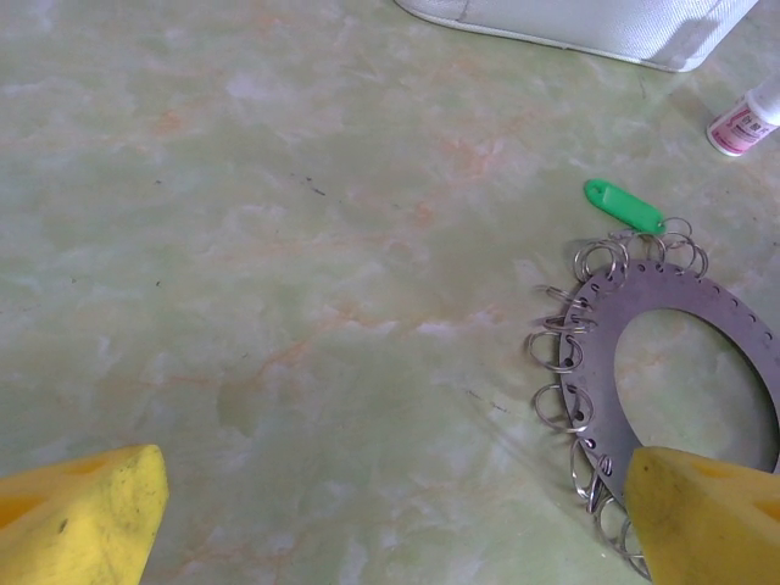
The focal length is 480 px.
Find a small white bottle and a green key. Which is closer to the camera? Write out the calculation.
Small white bottle: pixel (748, 122), depth ~ 29.5 cm
Green key: pixel (602, 194), depth ~ 26.1 cm
Comparison: 26.1 < 29.5
Answer: green key
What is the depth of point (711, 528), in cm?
7.1
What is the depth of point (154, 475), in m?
0.091
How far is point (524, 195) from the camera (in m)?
0.249
